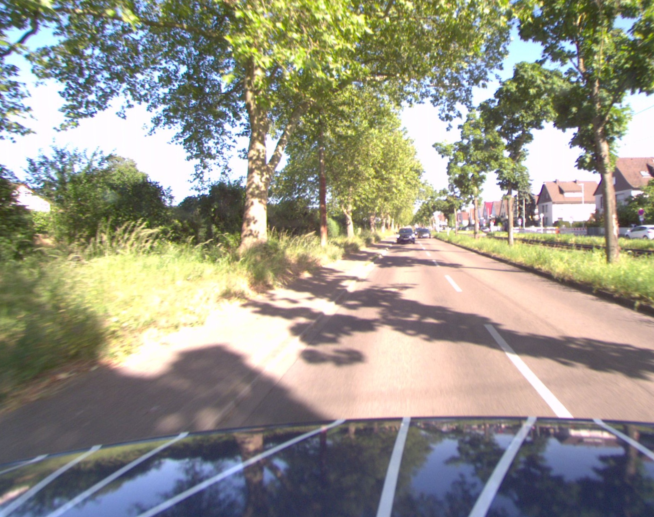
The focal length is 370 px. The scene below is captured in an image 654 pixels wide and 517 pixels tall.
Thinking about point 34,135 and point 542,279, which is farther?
point 34,135

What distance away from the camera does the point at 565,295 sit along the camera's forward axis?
7793 mm

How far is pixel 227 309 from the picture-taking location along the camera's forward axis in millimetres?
7825

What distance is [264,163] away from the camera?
11.9 metres

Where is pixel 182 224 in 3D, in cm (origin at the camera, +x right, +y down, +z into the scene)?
(-606, -156, 1821)

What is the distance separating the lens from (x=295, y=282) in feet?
37.0

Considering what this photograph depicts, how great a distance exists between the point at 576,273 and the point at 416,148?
43.4 metres

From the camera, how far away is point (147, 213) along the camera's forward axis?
16322 mm

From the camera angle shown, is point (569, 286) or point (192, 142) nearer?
point (569, 286)

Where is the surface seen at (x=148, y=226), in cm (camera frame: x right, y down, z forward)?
(-679, -133, 1670)

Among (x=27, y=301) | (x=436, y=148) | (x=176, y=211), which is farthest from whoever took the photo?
(x=436, y=148)

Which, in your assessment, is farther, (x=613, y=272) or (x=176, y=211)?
(x=176, y=211)

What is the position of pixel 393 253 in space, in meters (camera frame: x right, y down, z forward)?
(4.50, -0.30, 23.70)

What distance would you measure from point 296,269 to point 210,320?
501 centimetres

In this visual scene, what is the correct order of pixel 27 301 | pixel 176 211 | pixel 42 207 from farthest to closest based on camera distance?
pixel 176 211 > pixel 42 207 > pixel 27 301

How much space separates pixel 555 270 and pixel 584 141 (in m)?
4.03

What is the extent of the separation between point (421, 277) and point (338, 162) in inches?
738

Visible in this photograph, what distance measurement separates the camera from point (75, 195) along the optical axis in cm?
1371

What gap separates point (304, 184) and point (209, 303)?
22822 mm

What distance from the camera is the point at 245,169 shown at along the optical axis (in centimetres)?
1197

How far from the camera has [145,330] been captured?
5.57 metres

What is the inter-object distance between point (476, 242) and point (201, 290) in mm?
19904

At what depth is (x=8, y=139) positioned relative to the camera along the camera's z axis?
1106 centimetres
